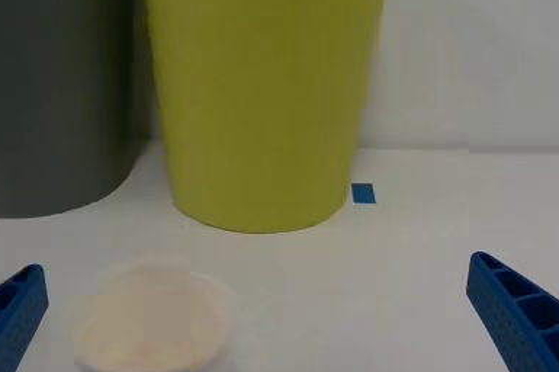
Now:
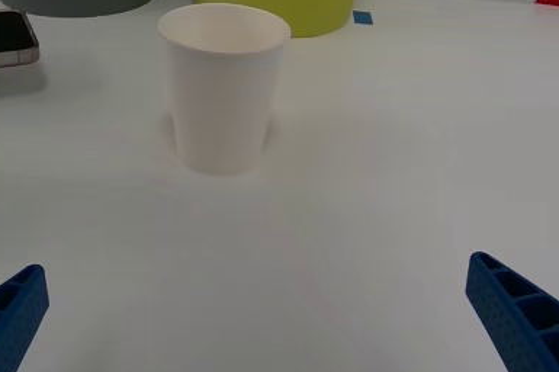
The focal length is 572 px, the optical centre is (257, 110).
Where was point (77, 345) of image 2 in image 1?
out of view
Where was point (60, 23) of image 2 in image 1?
[12, 226]
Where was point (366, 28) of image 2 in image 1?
[366, 207]
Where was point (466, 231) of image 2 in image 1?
out of view
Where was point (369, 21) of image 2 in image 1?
[370, 196]
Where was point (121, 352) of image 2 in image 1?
out of view
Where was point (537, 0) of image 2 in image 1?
out of view
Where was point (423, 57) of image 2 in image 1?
[435, 252]
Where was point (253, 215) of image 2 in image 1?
out of view
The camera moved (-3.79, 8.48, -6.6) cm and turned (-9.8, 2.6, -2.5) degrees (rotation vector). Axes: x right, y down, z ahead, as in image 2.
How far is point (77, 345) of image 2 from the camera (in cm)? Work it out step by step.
Same point in image 1: out of view, so can't triangulate
Depth ≈ 22.7 cm
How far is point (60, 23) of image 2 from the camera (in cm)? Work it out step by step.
Same point in image 1: (12, 226)
Lens distortion: small
Without the rotation = (12, 226) rotated by (9.8, -2.6, 2.5) degrees = (-17, 117)
Shift in y = 117 - 23 = 94 px
Pixels from centre = 117 - 110 = 7 px
Depth = (focal length × move down - pixels from centre × move ahead) / shift = (572 × 8.48 - 7 × (-6.6)) / 94 = (4850.56 - (-46.2)) / 94 = 4896.76 / 94 = 52.1 cm
